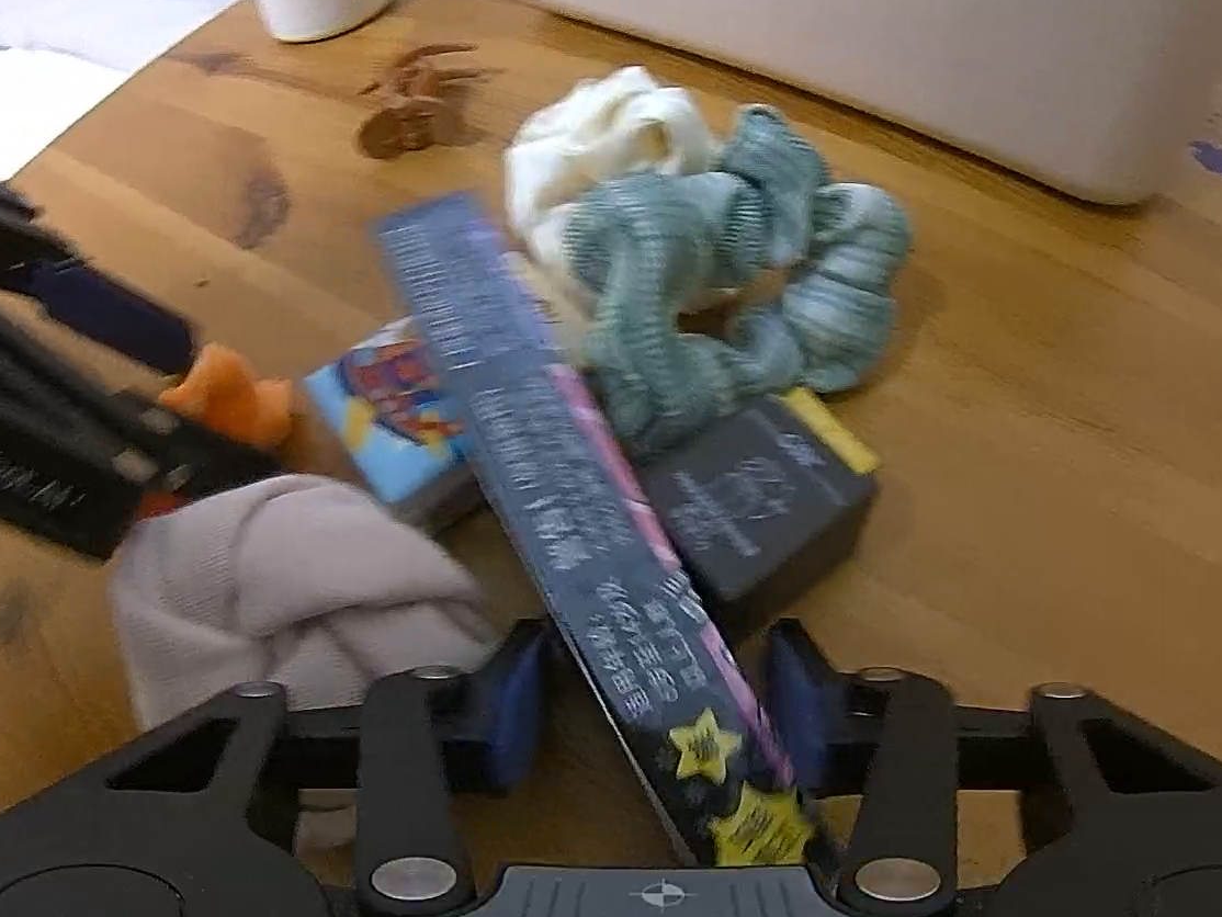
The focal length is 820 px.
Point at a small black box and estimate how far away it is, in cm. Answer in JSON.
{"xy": [756, 505], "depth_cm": 15.3}
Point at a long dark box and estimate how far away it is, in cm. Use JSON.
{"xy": [556, 493], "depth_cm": 14.0}
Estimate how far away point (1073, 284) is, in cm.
22.2
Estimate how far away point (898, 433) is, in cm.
19.7
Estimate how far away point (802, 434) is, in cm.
16.1
